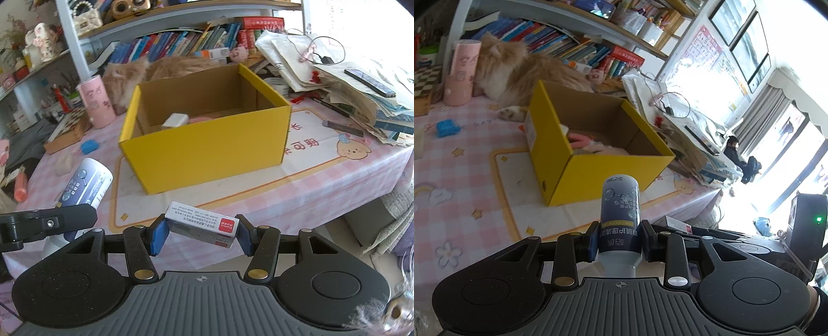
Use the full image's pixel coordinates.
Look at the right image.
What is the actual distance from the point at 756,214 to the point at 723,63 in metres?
2.759

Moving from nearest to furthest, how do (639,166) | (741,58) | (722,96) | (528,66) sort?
(639,166) → (528,66) → (741,58) → (722,96)

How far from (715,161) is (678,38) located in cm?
68.1

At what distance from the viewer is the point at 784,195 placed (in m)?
2.772

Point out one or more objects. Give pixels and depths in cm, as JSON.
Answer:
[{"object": "dark blue bottle", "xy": [620, 207], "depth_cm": 12.9}, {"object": "open yellow cardboard box", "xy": [595, 165], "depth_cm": 26.1}]

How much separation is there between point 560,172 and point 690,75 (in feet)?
5.372

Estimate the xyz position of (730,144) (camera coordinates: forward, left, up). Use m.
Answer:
(2.372, -1.504, 0.474)

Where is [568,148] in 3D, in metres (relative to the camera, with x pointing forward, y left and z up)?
(0.225, 0.064, 0.036)

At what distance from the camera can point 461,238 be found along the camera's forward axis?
0.174m

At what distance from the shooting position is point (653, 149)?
16.42 inches

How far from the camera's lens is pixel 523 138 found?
0.369 metres

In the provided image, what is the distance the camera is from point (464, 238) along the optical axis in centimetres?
17.6

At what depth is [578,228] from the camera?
0.287 meters

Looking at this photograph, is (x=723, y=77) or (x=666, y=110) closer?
(x=666, y=110)

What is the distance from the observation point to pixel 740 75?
1833 millimetres

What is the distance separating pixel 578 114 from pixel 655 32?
0.590 meters

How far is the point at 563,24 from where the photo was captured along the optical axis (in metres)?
0.623

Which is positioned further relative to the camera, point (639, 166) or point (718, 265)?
point (639, 166)
